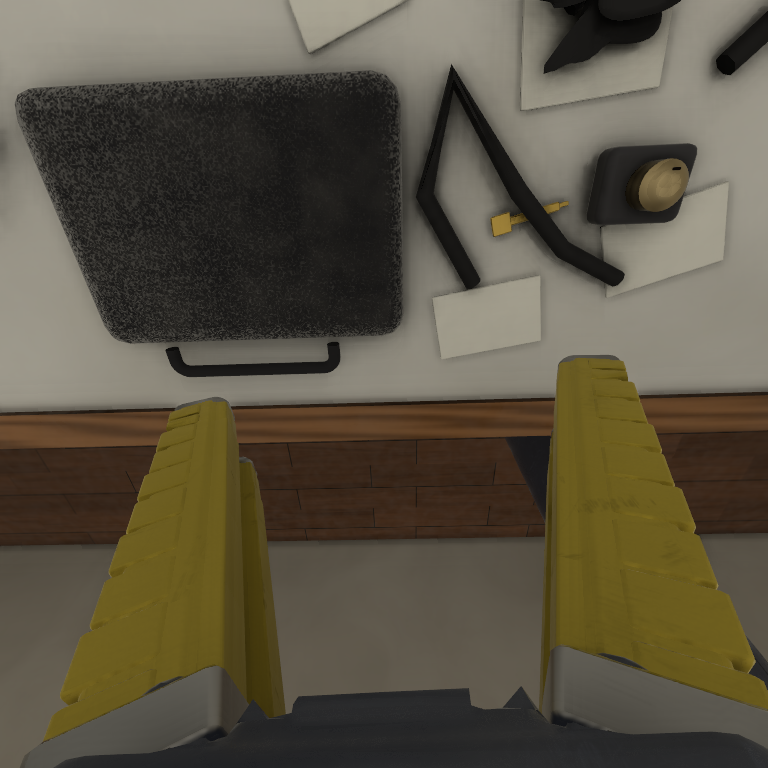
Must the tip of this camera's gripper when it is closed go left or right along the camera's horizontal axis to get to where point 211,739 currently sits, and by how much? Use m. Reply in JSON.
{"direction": "left", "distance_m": 0.027}

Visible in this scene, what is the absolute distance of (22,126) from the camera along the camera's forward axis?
0.27 m

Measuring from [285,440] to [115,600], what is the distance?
395mm

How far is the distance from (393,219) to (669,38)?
0.25 metres

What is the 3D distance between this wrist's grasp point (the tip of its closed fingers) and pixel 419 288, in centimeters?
25.3

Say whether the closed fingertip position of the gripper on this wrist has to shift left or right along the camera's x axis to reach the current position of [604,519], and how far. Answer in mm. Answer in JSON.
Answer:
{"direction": "right", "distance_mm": 38}

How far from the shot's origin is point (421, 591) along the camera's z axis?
1.43m

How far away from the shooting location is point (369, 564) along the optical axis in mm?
1538

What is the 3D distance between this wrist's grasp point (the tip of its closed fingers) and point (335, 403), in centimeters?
29.7

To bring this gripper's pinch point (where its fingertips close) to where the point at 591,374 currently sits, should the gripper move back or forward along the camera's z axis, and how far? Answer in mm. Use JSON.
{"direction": "back", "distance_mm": 32}

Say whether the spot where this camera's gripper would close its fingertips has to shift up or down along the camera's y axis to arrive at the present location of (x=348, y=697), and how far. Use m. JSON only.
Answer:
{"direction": "down", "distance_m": 0.028}

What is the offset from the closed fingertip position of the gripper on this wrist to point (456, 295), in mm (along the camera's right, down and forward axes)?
(71, -107, 223)

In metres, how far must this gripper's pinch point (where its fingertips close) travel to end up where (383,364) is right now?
0.27

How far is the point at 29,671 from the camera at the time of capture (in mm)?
1232

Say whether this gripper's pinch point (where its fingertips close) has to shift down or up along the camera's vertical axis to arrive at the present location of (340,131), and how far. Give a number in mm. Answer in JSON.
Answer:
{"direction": "up", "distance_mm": 205}

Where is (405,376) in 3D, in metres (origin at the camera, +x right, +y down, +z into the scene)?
(0.025, -0.009, 0.418)

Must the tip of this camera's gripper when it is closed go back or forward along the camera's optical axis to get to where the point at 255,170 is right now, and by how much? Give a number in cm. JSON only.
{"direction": "forward", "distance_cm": 13.6}

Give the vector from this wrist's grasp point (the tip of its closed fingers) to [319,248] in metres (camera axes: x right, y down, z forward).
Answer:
(-0.060, -0.132, 0.163)

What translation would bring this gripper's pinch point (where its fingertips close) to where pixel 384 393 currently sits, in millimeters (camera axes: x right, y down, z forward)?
(-3, -4, 283)

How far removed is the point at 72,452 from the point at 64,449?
30 millimetres
